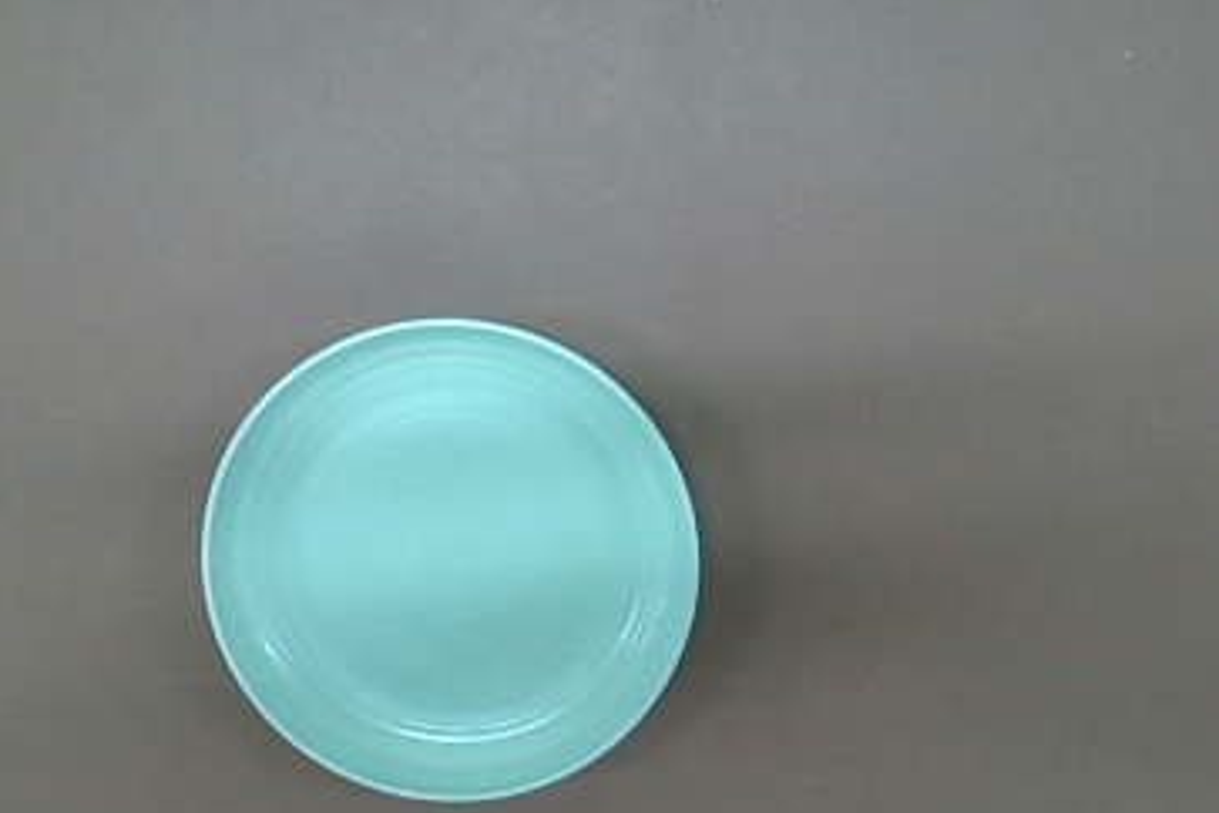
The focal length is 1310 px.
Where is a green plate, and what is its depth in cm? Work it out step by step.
Location: (451, 555)
Endpoints: (203, 561), (696, 561)
Apparent size = 696 - 203 = 493 px
Real size: about 19.7 cm
Depth = focal length * real size / apparent size = 1310 * 19.7 / 493 = 52.3 cm
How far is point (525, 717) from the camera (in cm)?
54.1
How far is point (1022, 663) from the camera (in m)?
0.54
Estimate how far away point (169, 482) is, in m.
0.54
